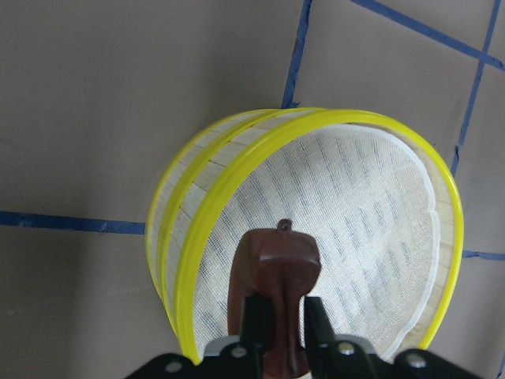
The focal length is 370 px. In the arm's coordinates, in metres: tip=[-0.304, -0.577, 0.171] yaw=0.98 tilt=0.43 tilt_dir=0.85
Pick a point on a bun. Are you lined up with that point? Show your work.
Bun: pixel (277, 264)
Where the gripper would land: (283, 322)
Offset right in the image ≈ -0.006 m
Offset up in the image ≈ 0.030 m
Image right, in the arm's axes = (cos(yaw), sin(yaw)) = (cos(0.98), sin(0.98)) = (0.557, 0.830)
Image up, in the arm's axes = (-sin(yaw), cos(yaw)) = (-0.830, 0.557)
Move = offset right × image right + offset up × image up = -0.006 × (0.557, 0.830) + 0.030 × (-0.830, 0.557) = (-0.028, 0.012) m
Target = tip + move = (-0.304, -0.577) + (-0.028, 0.012) = (-0.332, -0.565) m
Length of the move = √((-0.028)² + 0.012²) = 0.030 m
Lined up (within 0.02 m)? 0.030 ≥ 0.02, so no
